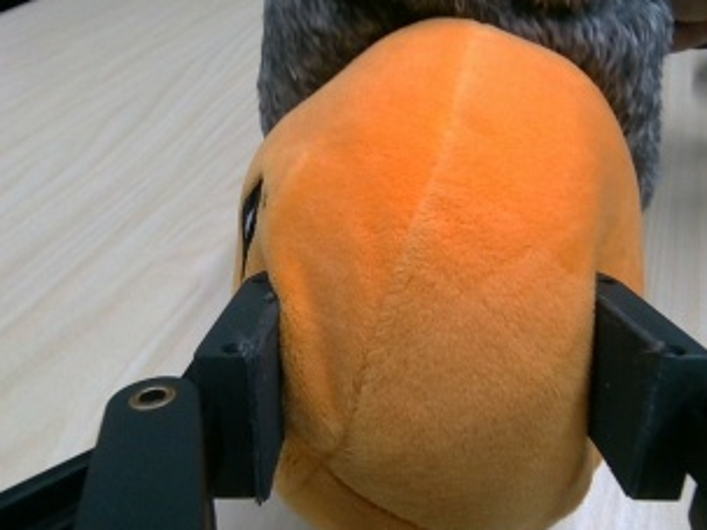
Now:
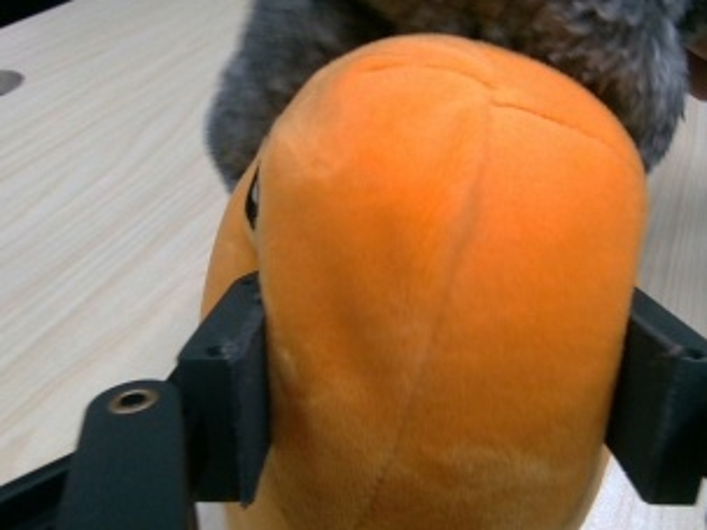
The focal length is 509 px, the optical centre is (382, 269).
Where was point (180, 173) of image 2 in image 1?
[147, 162]
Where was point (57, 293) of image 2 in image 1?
[20, 284]
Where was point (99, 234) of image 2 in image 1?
[63, 225]
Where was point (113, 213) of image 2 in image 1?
[78, 204]
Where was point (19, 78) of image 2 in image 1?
out of view
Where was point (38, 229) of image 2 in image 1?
out of view
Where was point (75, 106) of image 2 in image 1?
[37, 102]
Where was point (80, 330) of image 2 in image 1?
[45, 320]
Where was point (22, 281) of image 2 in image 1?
out of view
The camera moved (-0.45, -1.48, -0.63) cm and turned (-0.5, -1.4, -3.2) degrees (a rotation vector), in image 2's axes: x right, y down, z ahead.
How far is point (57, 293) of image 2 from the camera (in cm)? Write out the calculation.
In image 1: (20, 284)
Lens distortion: small
Corrected for the turn = (20, 284) rotated by (0.5, 1.4, 3.2) degrees = (38, 260)
Shift in y = 260 - 293 = -33 px
Pixels from centre = 260 - 269 = -9 px
Depth = (focal length · move down - pixels from centre · move ahead) / shift = (509 · (-1.48) - (-9) · (-0.63)) / (-33) = (-753.32 - 5.67) / (-33) = -758.99 / (-33) = 23.0 cm
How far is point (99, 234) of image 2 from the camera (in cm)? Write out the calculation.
In image 1: (63, 225)
Lens distortion: small
Corrected for the turn = (63, 225) rotated by (0.5, 1.4, 3.2) degrees = (83, 204)
Shift in y = 204 - 234 = -30 px
Pixels from centre = 204 - 269 = -65 px
Depth = (focal length · move down - pixels from centre · move ahead) / shift = (509 · (-1.48) - (-65) · (-0.63)) / (-30) = (-753.32 - 40.95) / (-30) = -794.27 / (-30) = 26.5 cm
